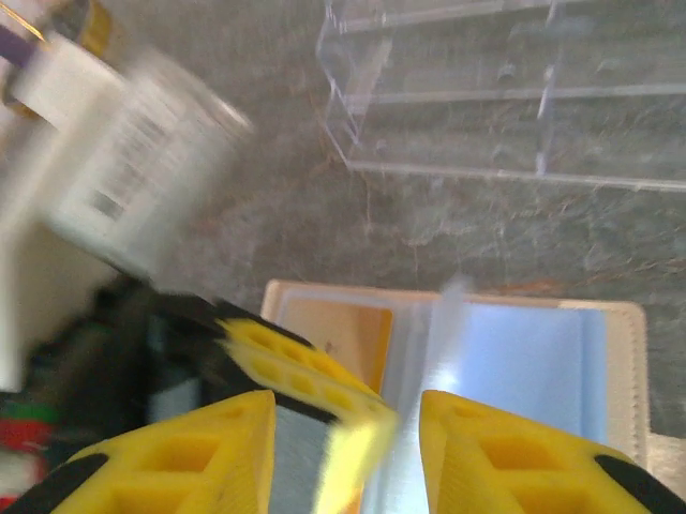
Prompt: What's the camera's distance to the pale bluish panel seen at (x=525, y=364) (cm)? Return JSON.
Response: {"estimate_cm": 15.2}

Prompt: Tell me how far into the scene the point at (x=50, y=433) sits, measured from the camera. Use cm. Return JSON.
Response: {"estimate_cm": 7.6}

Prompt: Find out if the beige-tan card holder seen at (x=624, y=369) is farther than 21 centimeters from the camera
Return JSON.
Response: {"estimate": false}

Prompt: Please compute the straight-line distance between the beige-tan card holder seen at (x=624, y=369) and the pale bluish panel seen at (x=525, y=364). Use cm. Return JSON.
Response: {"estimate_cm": 3.1}

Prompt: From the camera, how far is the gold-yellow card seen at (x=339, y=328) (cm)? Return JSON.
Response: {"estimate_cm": 19.1}

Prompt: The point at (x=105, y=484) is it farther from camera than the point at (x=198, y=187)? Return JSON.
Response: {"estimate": false}

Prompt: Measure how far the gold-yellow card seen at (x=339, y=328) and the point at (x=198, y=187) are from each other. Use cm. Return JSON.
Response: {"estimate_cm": 11.6}

